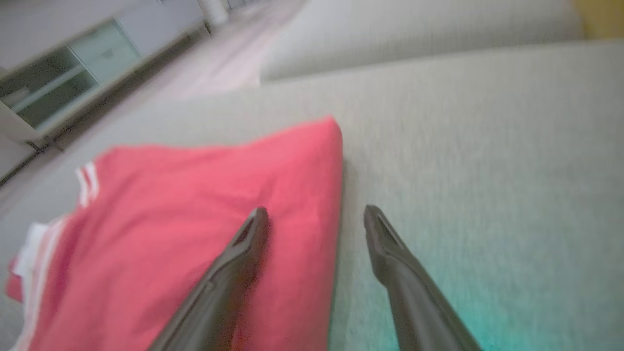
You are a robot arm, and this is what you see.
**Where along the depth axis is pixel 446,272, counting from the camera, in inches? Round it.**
4 inches

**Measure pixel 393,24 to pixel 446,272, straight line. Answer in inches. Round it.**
17 inches

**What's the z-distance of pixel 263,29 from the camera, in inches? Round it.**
84 inches

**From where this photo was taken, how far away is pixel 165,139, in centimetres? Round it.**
25 centimetres

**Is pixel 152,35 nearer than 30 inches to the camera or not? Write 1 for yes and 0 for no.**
0

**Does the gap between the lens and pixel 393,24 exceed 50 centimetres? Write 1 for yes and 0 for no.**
0

